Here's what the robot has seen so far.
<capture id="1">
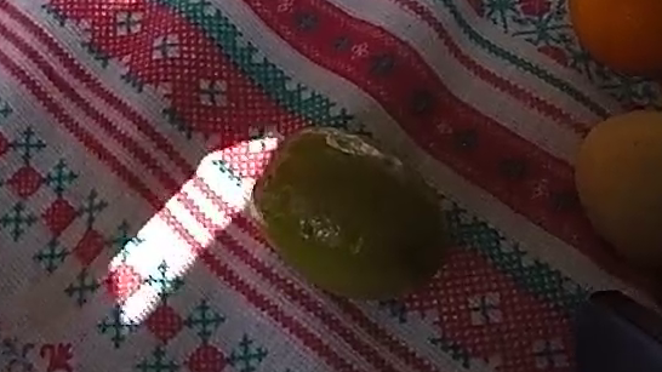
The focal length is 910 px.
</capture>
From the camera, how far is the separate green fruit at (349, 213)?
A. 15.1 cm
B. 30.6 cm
A.
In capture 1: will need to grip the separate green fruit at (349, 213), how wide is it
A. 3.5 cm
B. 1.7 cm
A.
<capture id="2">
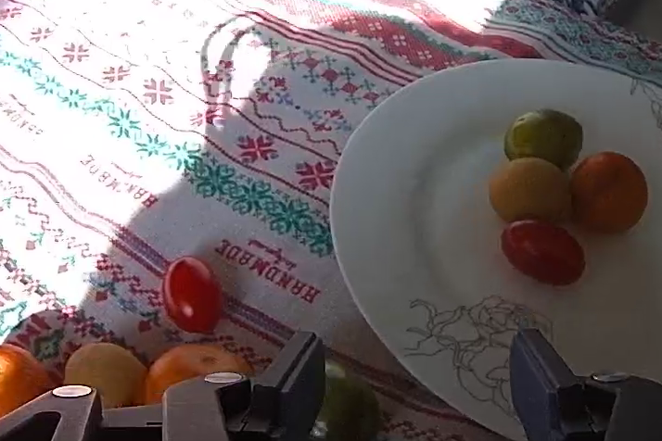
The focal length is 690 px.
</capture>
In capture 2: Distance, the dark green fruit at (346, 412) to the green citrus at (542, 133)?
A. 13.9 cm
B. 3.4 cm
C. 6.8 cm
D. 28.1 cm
A.
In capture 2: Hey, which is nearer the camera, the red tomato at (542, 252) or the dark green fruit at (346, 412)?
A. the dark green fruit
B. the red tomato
A.
